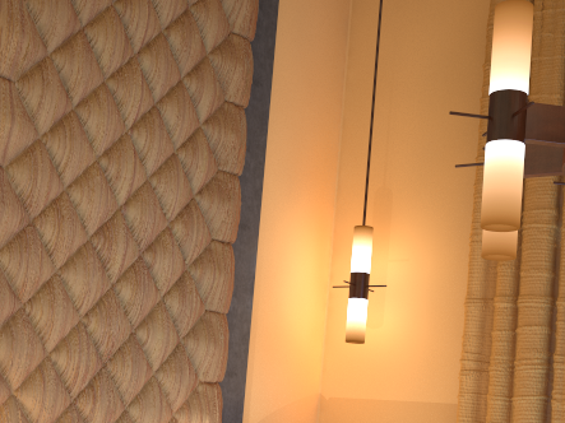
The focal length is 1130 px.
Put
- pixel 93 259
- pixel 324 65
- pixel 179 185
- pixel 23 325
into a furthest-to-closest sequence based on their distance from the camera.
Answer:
1. pixel 324 65
2. pixel 179 185
3. pixel 93 259
4. pixel 23 325

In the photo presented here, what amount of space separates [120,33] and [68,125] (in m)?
0.45

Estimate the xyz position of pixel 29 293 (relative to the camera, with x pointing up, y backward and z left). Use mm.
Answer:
(-271, -3726, 844)

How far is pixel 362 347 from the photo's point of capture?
5.36m

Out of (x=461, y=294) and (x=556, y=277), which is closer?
(x=556, y=277)

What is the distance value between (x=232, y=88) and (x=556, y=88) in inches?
52.5

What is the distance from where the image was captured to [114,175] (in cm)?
412

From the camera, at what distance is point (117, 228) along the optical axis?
411 cm

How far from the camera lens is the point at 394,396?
5.21 meters

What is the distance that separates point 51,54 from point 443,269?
2164 mm

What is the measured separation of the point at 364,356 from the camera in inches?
210

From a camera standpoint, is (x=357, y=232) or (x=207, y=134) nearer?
(x=207, y=134)

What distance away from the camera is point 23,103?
3.79 m

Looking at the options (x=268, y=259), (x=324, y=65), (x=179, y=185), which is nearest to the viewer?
(x=179, y=185)

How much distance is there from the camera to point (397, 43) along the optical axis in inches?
222

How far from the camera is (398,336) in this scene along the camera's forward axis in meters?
5.27

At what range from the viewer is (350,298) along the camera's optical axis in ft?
17.0

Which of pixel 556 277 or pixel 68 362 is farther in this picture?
pixel 556 277

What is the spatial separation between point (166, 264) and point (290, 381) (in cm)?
116

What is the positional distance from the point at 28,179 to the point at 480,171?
2118mm

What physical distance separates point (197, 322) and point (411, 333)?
1172mm

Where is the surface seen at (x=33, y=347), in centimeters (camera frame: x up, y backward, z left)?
(-45, -370, 83)

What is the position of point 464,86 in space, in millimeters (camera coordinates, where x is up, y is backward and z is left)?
(562, -5393, -818)
